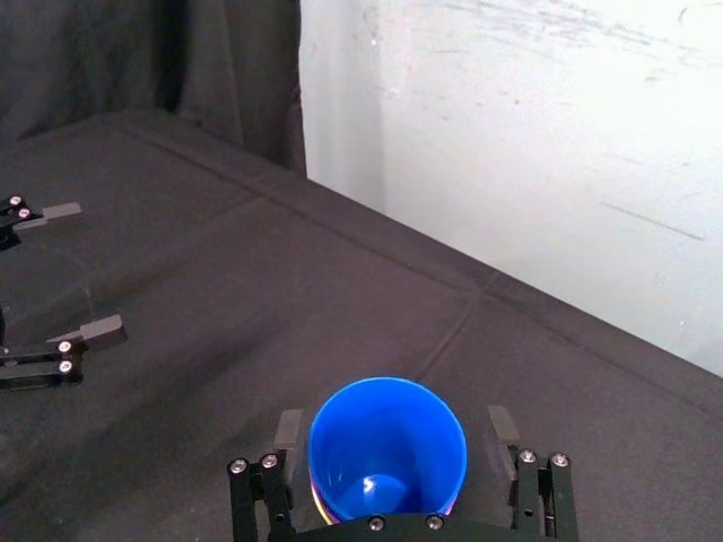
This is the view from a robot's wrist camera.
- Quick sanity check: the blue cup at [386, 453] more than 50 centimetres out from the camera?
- Nope
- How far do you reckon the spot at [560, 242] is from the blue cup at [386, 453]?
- 51.6 centimetres
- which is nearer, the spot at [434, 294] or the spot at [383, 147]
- The spot at [434, 294]
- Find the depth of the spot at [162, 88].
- 67.7 centimetres
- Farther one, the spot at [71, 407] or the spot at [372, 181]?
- The spot at [372, 181]
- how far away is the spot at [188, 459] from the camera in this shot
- 27.7 centimetres
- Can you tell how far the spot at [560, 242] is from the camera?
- 64.7 centimetres
